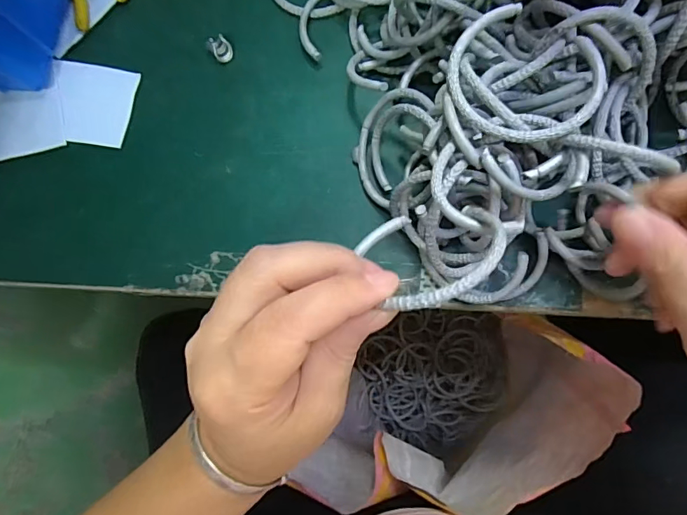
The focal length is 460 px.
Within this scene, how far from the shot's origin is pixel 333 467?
42.7 cm

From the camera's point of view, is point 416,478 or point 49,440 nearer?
point 416,478

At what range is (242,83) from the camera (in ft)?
0.975

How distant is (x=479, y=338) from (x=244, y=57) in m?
0.462

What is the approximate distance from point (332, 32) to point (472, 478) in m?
0.398

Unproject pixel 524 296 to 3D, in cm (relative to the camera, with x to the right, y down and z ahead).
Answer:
(10.0, 2.2, 25.5)

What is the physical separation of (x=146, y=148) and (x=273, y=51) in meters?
0.103

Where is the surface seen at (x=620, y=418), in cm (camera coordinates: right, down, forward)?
(18.6, 10.8, 31.1)

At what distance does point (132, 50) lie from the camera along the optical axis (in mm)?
306

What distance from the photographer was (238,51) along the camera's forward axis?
300mm

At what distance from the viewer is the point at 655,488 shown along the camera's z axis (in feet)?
1.164

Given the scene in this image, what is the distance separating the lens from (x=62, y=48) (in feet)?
1.003

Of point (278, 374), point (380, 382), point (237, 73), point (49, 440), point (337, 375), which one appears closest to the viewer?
point (278, 374)

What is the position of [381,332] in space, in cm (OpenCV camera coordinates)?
(5.2, 10.2, 62.4)

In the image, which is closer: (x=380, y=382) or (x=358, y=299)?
(x=358, y=299)

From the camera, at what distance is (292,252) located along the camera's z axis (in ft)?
0.554

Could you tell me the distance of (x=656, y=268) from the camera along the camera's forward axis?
0.181 meters

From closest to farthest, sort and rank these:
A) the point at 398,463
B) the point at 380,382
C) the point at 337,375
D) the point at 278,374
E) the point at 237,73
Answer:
the point at 278,374 → the point at 337,375 → the point at 237,73 → the point at 398,463 → the point at 380,382

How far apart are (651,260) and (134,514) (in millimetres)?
252

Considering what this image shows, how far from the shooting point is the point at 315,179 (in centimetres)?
28.1

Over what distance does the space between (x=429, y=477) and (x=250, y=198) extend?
335 millimetres

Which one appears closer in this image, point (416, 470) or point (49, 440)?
point (416, 470)
